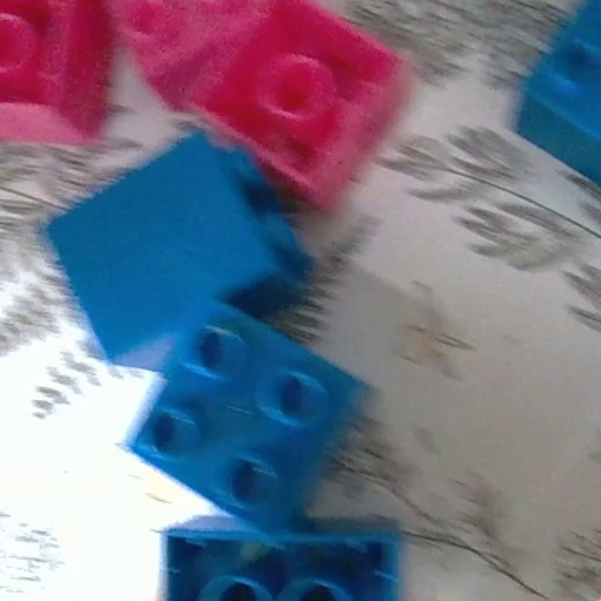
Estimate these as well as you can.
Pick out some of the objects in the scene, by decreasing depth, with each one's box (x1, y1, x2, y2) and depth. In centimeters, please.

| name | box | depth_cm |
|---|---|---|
| blue toy brick | [46, 133, 312, 370] | 12.2 |
| blue toy brick | [131, 302, 367, 533] | 11.1 |

